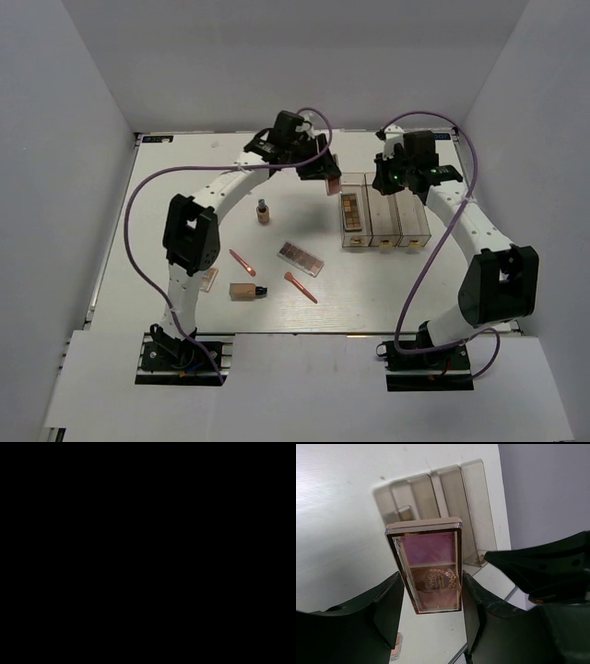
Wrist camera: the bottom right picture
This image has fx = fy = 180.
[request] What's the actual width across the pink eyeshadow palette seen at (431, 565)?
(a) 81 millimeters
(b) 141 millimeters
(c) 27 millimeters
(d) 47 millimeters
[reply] d
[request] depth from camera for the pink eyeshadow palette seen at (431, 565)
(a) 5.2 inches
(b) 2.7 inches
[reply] a
